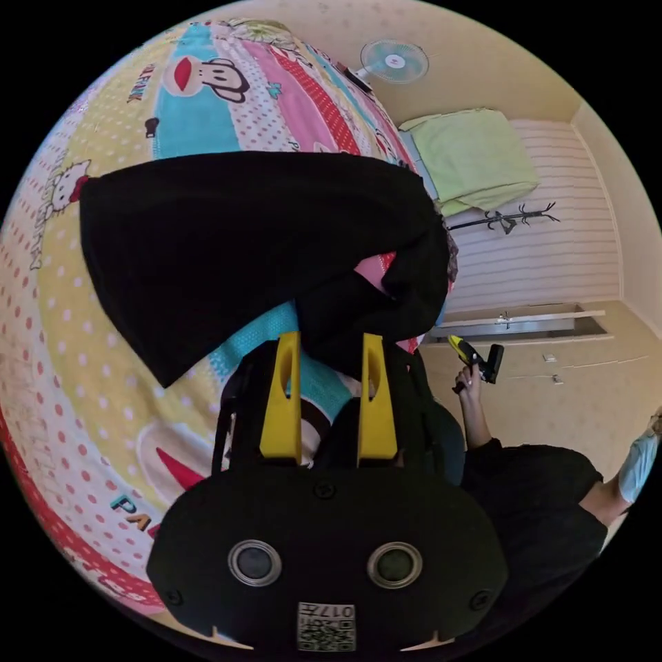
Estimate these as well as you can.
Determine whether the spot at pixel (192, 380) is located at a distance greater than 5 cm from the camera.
yes
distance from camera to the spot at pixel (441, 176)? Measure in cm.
Its depth is about 118.1 cm.
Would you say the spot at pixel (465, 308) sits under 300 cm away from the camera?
yes
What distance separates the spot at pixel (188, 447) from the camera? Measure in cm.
Roughly 9.6 cm from the viewpoint.
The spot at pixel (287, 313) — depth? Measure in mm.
173 mm, roughly.
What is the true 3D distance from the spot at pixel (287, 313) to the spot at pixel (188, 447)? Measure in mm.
~133 mm
